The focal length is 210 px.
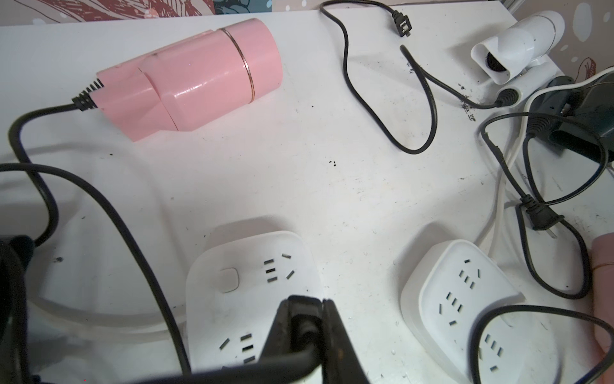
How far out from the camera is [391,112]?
293mm

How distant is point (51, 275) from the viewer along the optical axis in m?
0.164

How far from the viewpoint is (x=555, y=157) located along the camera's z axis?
1.055ft

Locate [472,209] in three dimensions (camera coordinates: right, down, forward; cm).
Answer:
(20.1, 2.5, 26.0)

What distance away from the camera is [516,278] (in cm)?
23.8

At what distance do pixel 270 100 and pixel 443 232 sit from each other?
0.246 metres

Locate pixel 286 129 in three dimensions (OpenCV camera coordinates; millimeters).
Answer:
(-23, -63, 251)

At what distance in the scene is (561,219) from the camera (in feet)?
0.809

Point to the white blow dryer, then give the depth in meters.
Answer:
(518,44), 0.311 meters

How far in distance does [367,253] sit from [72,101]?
0.327 m

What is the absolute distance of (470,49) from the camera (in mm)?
385

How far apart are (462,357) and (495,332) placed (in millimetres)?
41

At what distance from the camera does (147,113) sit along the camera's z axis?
7.00 inches

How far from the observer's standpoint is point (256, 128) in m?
0.244

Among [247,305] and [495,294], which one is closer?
[247,305]

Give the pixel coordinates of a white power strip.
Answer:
(248, 282)

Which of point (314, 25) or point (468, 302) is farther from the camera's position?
point (314, 25)

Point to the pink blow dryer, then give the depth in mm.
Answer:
[199, 79], 186 mm

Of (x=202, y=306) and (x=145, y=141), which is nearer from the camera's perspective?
(x=202, y=306)

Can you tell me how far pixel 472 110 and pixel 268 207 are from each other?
13.28 inches
